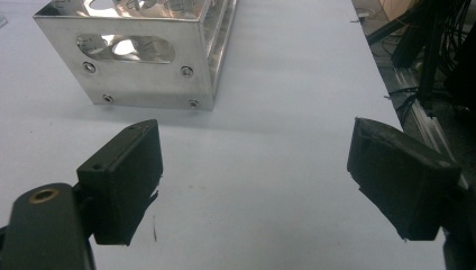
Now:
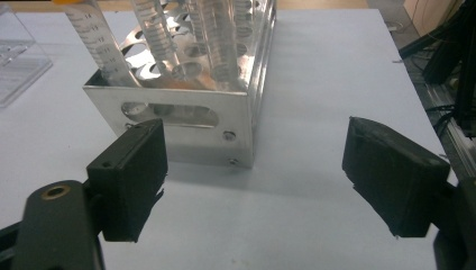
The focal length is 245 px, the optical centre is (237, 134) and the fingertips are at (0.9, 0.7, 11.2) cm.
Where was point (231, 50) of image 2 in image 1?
out of view
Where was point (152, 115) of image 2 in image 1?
[110, 53]
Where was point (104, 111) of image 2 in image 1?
[59, 46]
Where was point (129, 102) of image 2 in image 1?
[83, 34]
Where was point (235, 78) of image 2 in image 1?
[189, 7]
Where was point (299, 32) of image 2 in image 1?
out of view
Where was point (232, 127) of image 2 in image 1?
[189, 61]
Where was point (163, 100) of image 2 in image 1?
[118, 30]
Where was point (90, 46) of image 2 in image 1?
out of view
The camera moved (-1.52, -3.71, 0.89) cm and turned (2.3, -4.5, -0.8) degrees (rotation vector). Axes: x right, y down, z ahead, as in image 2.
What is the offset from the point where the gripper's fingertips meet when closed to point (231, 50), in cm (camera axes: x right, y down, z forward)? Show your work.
In image 1: out of view, so can't triangulate
Depth by eye ≈ 14.3 cm
Right of the camera = (x - centre x) × depth / focal length = (231 - 237) × 14.3 / 245 = -0.4 cm
Down from the camera = (y - centre y) × depth / focal length = (50 - 134) × 14.3 / 245 = -4.9 cm
Offset = (right, down, depth) - fingertips = (-0.4, -4.9, 14.3) - (0.9, 0.7, 11.2) = (-1.3, -5.6, 3.1) cm
Would closing now pinch that exact spot? no
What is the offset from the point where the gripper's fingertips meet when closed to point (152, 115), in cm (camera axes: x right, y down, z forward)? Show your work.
In image 1: (110, 53)
Lens distortion: small
With the camera's turn undone = (110, 53) rotated by (-2.3, 4.5, 0.8) degrees = (136, 65)
Shift in y = 65 - 115 = -50 px
Pixels from centre = 65 - 134 = -69 px
Depth = (focal length × move down - pixels from centre × move ahead) / shift = (245 × (-3.71) - (-69) × 0.89) / (-50) = (-908.95 - (-61.41)) / (-50) = -847.54 / (-50) = 17.0 cm
Right of the camera = (x - centre x) × depth / focal length = (152 - 237) × 17.0 / 245 = -5.9 cm
Down from the camera = (y - centre y) × depth / focal length = (115 - 134) × 17.0 / 245 = -1.3 cm
Offset = (right, down, depth) - fingertips = (-5.9, -1.3, 17.0) - (0.9, 0.7, 11.2) = (-6.8, -2.0, 5.8) cm
Would closing now pinch that exact spot? no
